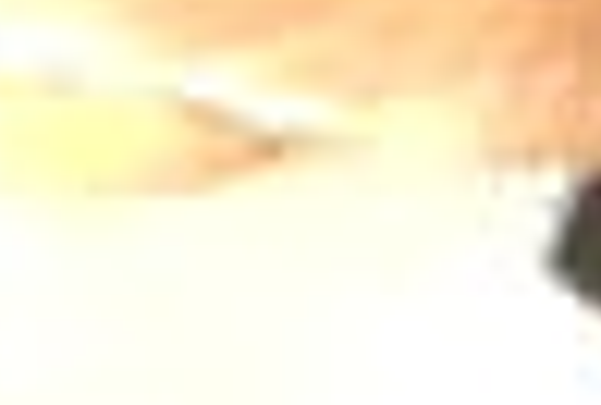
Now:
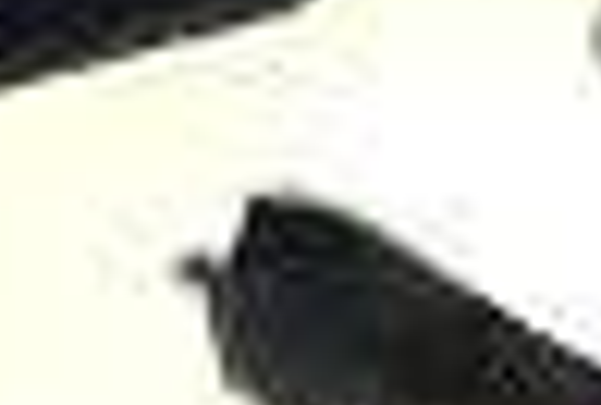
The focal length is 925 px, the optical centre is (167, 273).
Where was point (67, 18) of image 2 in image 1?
moved
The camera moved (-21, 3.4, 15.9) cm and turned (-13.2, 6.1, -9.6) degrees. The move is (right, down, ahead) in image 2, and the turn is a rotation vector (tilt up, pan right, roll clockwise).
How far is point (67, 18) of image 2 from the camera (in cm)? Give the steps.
Match in image 1: it moved, so can't triangulate
Depth by eye ~ 6.5 cm
